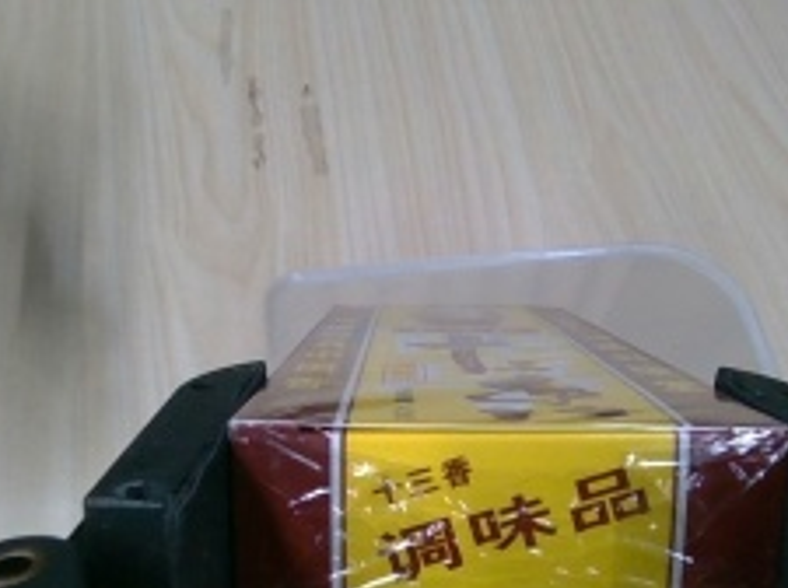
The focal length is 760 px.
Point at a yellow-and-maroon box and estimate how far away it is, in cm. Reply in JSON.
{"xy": [499, 474], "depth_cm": 7.7}
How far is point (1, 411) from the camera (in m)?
0.269
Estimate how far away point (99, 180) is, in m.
0.314
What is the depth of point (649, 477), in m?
0.078
